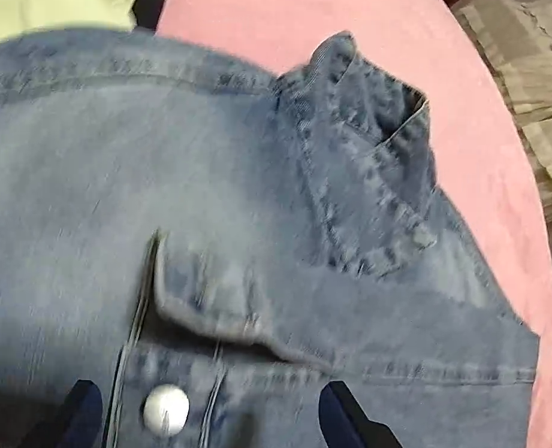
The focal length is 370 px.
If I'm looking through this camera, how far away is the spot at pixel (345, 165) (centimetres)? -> 23.0 cm.
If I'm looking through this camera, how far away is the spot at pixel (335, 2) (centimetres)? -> 39.1 cm.
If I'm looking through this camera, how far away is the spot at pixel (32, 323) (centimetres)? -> 10.1 cm.
